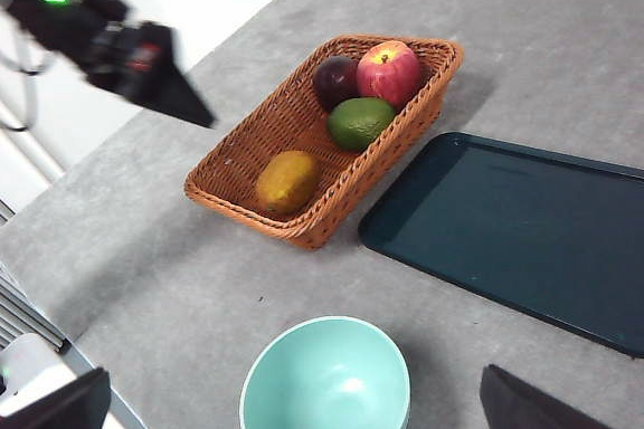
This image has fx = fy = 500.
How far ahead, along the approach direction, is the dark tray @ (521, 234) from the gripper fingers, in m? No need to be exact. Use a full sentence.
In the pointing direction, the distance still to close between the jaws and the dark tray @ (521, 234) is 0.30 m.
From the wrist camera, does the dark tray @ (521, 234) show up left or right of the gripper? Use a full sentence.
Horizontally, the dark tray @ (521, 234) is offset from the gripper to the right.
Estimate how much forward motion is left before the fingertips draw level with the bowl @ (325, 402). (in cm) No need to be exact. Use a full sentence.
The approach depth from the fingertips to the bowl @ (325, 402) is about 22 cm.
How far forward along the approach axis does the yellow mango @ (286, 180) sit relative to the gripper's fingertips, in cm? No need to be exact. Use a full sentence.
Moving straight along its axis, the tool tip reaches the level of the yellow mango @ (286, 180) after 40 cm.
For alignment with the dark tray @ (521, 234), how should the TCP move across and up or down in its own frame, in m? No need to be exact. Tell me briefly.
It's 0.19 m to the right and 0.06 m down.
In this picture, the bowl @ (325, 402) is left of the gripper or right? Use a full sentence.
Relative to the gripper, the bowl @ (325, 402) is on the right.
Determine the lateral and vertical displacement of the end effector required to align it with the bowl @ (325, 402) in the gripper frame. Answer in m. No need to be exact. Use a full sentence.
The gripper should go 0.02 m to the right and 0.17 m down.
